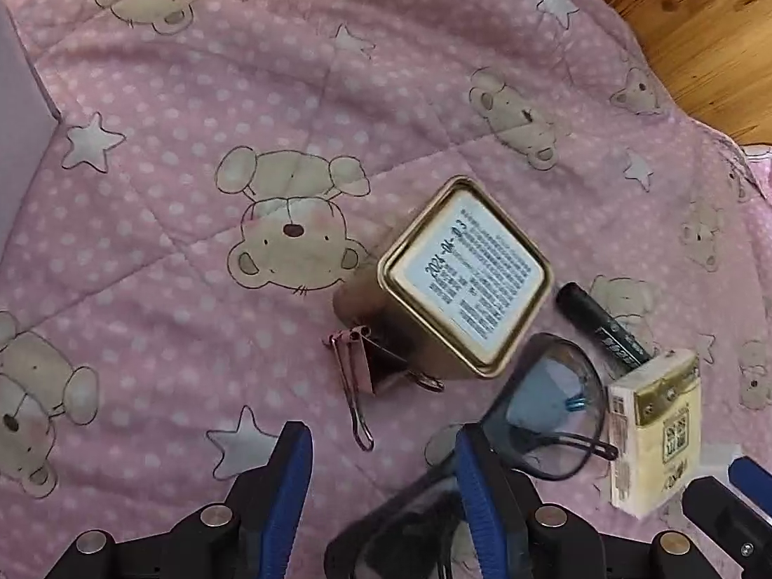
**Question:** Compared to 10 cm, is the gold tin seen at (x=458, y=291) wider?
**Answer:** No.

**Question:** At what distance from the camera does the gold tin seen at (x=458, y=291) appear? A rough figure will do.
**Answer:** About 12 cm.

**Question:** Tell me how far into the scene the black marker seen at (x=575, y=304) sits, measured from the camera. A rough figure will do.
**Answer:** About 18 cm.

